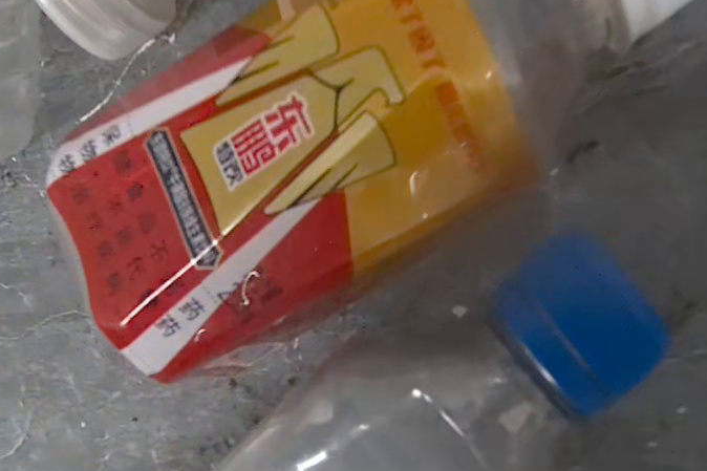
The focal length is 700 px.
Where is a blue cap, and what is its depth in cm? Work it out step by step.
Pixel: (578, 322)
Opposite edges: (525, 260), (634, 386)
Span in pixels = sqrt((634 - 525)^2 + (386 - 260)^2) = 167 px
Physical span: about 2.9 cm
Distance from the camera = focal length * physical span / span in pixels = 700 * 2.9 / 167 = 12.2 cm
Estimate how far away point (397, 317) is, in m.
0.179
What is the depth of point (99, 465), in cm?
20.7
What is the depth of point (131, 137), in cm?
13.9
